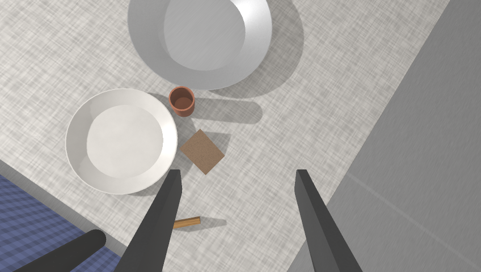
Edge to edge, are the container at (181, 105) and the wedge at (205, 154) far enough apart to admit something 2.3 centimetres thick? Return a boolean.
True

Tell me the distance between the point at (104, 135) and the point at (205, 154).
17.4 centimetres.

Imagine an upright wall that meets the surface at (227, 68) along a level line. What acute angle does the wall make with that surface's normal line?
32 degrees.

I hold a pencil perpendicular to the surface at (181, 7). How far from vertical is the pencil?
0 degrees.

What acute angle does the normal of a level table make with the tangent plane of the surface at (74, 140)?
60 degrees.

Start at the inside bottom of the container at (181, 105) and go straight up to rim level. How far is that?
5.3 centimetres.

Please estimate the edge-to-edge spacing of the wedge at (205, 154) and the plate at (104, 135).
0.5 centimetres.

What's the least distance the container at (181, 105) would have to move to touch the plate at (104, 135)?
0.7 centimetres.

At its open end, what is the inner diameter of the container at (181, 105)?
3.6 centimetres.

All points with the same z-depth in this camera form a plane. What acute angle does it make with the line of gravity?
79 degrees.

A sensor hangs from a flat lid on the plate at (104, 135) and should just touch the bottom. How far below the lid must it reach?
1.4 centimetres.

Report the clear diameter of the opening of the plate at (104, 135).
17.6 centimetres.

